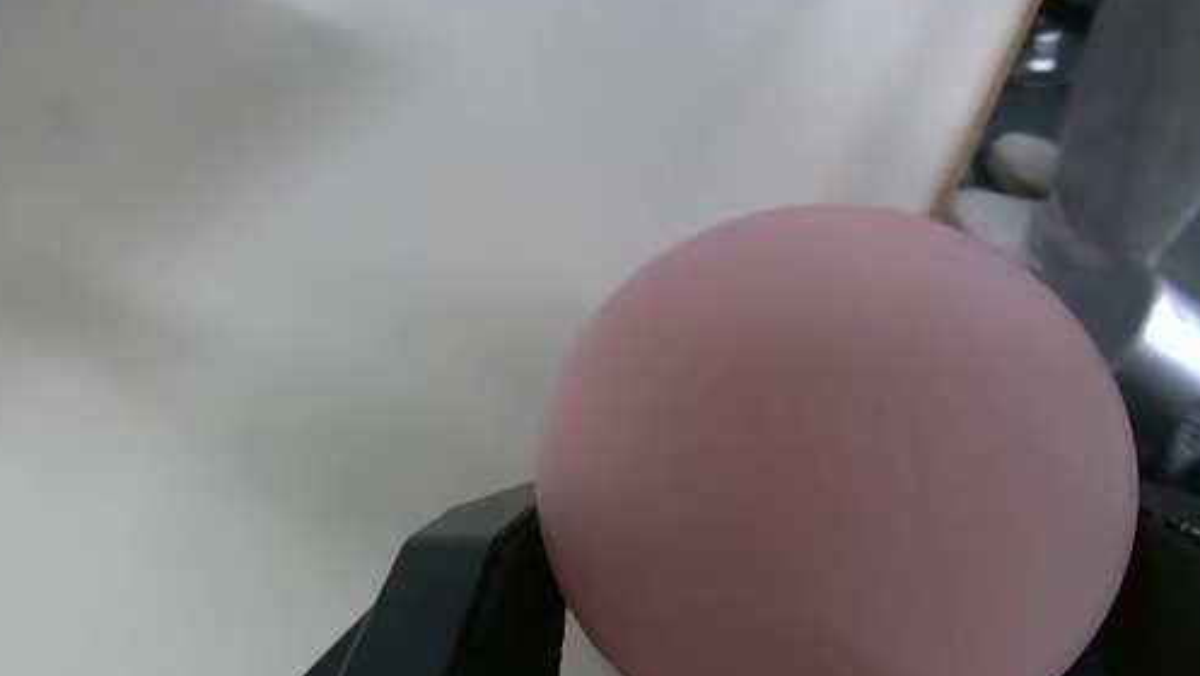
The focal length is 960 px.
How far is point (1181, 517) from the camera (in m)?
0.080
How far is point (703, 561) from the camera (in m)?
0.077
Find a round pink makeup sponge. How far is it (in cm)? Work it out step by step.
Position in the image: (841, 476)
Opposite edges: (618, 669), (1057, 302)
Apparent size = √((1057 − 618)² + (669 − 302)²) = 572 px
True size ≈ 5.1 cm
Distance from the camera = focal length × true size ÷ apparent size = 960 × 5.1 ÷ 572 = 8.6 cm
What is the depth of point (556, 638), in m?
0.087
